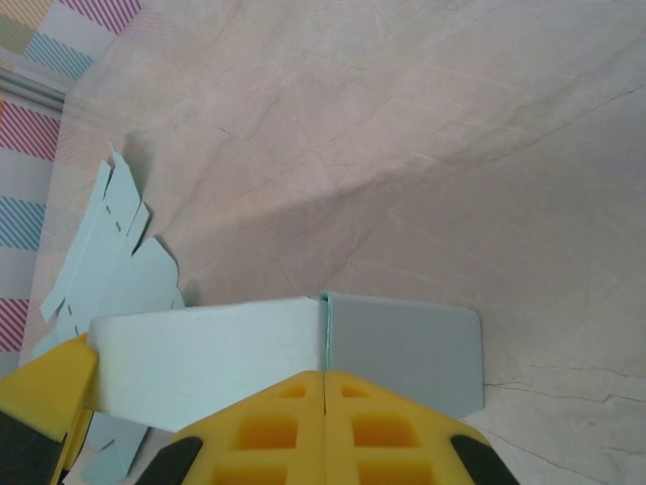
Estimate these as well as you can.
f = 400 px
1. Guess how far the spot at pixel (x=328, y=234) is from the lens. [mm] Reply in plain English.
The depth of the spot at pixel (x=328, y=234) is 238 millimetres.
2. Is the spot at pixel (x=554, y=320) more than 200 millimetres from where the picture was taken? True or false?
False.
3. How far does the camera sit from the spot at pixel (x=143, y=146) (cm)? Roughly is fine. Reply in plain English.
From the viewpoint of this photo, the spot at pixel (x=143, y=146) is 44 centimetres away.
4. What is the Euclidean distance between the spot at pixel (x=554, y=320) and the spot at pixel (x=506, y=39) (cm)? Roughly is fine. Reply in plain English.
Measured point to point, the spot at pixel (x=554, y=320) and the spot at pixel (x=506, y=39) are 13 centimetres apart.
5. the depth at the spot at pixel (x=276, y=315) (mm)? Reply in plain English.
The camera sees the spot at pixel (x=276, y=315) at a depth of 107 millimetres.
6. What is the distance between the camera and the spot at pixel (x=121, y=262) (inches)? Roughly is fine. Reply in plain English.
The spot at pixel (x=121, y=262) is at a depth of 17 inches.
